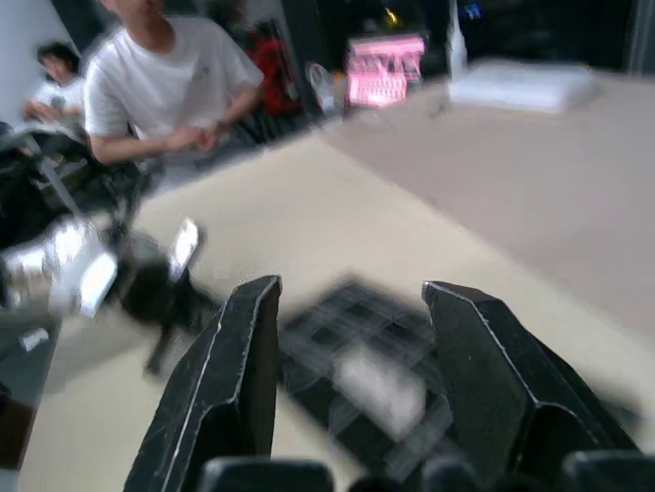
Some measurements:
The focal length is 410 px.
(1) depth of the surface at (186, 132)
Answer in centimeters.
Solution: 101.0 cm.
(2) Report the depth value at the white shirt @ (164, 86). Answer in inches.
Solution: 37.9 in.
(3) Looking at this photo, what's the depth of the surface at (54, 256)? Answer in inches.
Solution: 10.9 in.
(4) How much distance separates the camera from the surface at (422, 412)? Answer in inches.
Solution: 8.8 in.
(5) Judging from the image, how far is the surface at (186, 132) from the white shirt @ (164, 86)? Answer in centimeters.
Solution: 11.6 cm.
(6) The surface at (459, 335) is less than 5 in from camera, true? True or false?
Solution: True.
